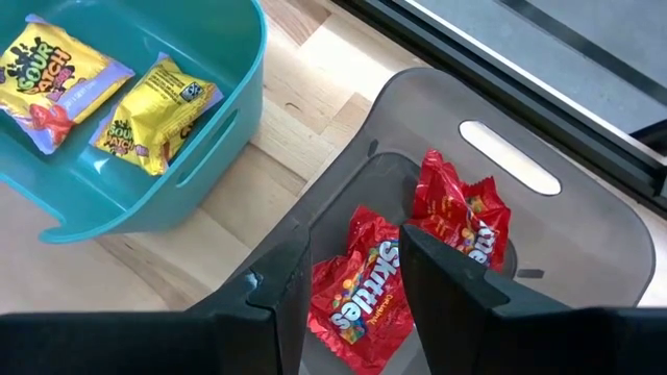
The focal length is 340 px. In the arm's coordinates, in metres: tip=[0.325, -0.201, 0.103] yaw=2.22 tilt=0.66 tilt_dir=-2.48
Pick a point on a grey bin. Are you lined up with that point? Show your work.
Grey bin: pixel (542, 223)
Spot straight below the gripper: (350, 265)
Gap right in the image ≈ 0.110 m
Gap up in the image ≈ 0.022 m
Image right, in the arm's axes = (cos(yaw), sin(yaw)) = (cos(2.22), sin(2.22)) = (-0.605, 0.797)
Image up, in the arm's axes = (-sin(yaw), cos(yaw)) = (-0.797, -0.605)
Move = gap right * image right + gap up * image up = 0.110 * (-0.605, 0.797) + 0.022 * (-0.797, -0.605) = (-0.084, 0.074) m
Target = tip + move = (0.325, -0.201) + (-0.084, 0.074) = (0.241, -0.127) m
Length of the move = sqrt((-0.084)^2 + 0.074^2) = 0.112 m
Lined up (within 0.02 m)? 0.112 >= 0.02, so no
